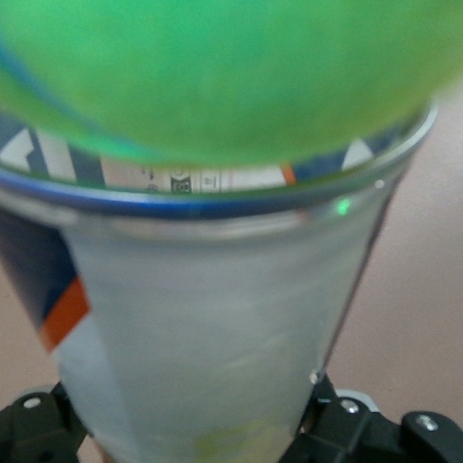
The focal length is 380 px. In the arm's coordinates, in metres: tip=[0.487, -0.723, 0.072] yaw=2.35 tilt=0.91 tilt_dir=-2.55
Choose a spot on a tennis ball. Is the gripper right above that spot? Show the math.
Tennis ball: pixel (162, 78)
Spot straight below the gripper: (202, 375)
Gap right in the picture: about -0.035 m
Gap up in the picture: about 0.068 m
Picture right, in the arm's axes = (cos(yaw), sin(yaw)) = (cos(2.35), sin(2.35)) = (-0.703, 0.711)
Picture up, in the arm's axes = (-sin(yaw), cos(yaw)) = (-0.711, -0.703)
Move = gap right * picture right + gap up * picture up = -0.035 * (-0.703, 0.711) + 0.068 * (-0.711, -0.703) = (-0.024, -0.073) m
Target = tip + move = (0.487, -0.723) + (-0.024, -0.073) = (0.463, -0.796) m
Length of the move = sqrt((-0.024)^2 + (-0.073)^2) = 0.077 m
Lined up (within 0.02 m)? 0.077 >= 0.02, so no
